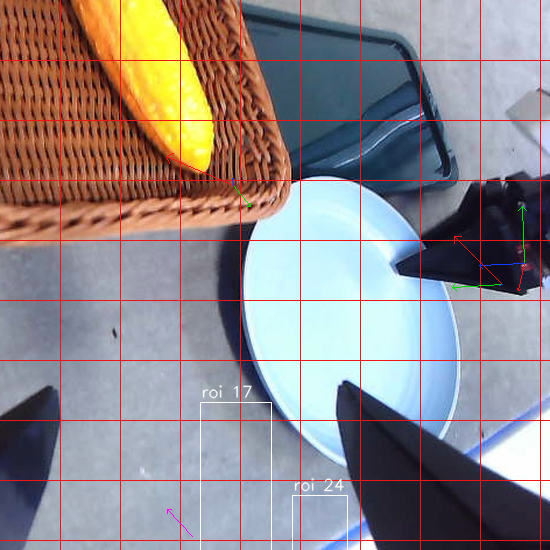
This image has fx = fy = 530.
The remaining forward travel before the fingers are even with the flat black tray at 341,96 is 38cm.
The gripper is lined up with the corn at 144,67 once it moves 3cm to the left and 7cm up.
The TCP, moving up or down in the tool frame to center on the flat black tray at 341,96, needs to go 5cm up.
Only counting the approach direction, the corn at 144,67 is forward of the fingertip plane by 21cm.
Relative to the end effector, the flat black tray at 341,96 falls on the right.
